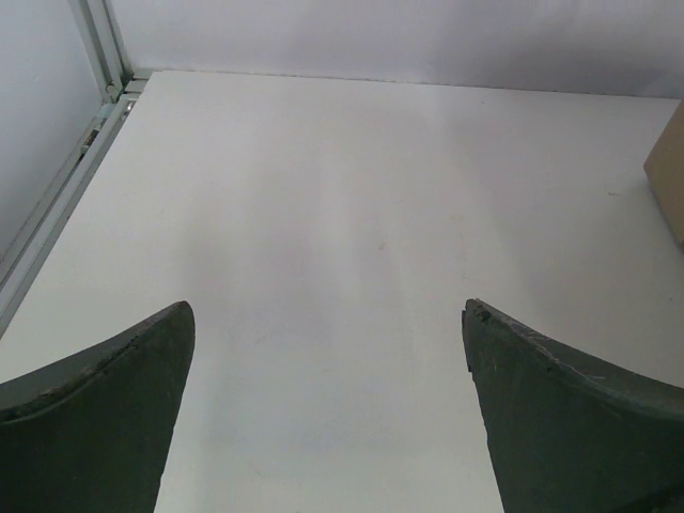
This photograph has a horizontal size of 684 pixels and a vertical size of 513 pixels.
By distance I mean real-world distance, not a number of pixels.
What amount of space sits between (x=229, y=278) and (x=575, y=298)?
0.807ft

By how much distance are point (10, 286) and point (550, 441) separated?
1.207ft

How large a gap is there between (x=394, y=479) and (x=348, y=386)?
5.7 centimetres

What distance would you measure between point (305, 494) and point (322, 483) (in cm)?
1.0

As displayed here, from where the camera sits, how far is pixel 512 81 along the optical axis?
0.538 metres

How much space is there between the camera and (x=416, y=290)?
12.76 inches

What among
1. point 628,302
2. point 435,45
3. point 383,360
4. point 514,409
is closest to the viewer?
point 514,409

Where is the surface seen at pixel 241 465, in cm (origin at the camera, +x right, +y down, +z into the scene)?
(-5.3, 10.9, 23.8)

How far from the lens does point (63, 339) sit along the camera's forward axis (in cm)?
27.9

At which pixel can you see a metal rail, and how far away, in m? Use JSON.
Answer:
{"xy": [39, 241], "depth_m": 0.352}

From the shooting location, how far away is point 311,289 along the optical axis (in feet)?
1.045

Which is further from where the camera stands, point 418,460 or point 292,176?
point 292,176

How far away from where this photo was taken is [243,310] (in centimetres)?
30.3

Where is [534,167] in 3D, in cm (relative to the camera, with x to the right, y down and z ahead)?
(17.9, -8.3, 43.0)

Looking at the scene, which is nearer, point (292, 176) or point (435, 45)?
point (292, 176)

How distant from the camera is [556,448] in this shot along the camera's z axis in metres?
0.090

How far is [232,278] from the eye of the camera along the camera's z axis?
319mm

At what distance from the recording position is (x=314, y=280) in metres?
0.324
